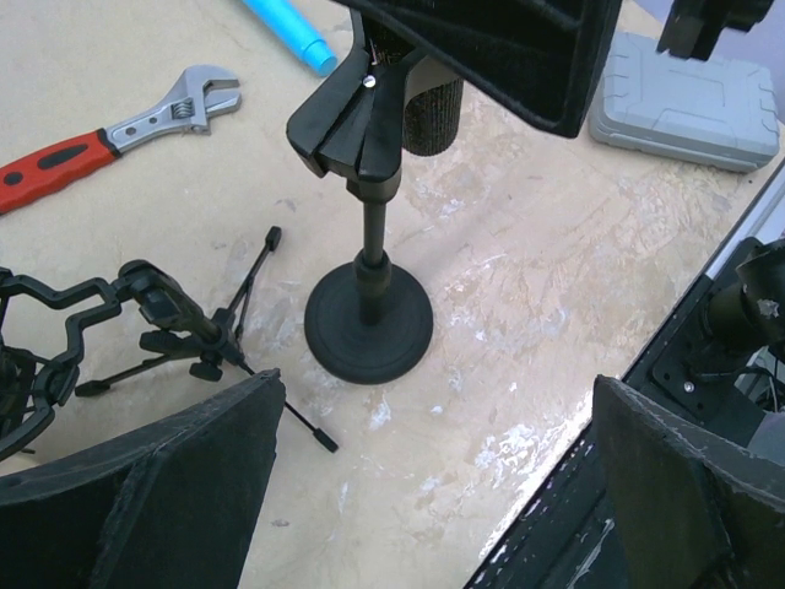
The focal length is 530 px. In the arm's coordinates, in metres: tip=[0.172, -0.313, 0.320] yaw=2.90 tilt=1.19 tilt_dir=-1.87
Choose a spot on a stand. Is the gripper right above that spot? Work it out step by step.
Stand: pixel (369, 312)
Where the gripper would land: (398, 452)
Error right in the picture ≈ -0.029 m
Error up in the picture ≈ 0.103 m
Picture right, in the arm's axes = (cos(yaw), sin(yaw)) = (cos(2.90), sin(2.90)) = (-0.971, 0.239)
Picture up, in the arm's axes = (-sin(yaw), cos(yaw)) = (-0.239, -0.971)
Move = error right · picture right + error up · picture up = -0.029 · (-0.971, 0.239) + 0.103 · (-0.239, -0.971) = (0.004, -0.107) m
Target = tip + move = (0.172, -0.313) + (0.004, -0.107) = (0.176, -0.420) m
Distance to move = √(0.004² + (-0.107)²) = 0.107 m
Lined up (within 0.02 m)? 0.107 ≥ 0.02, so no
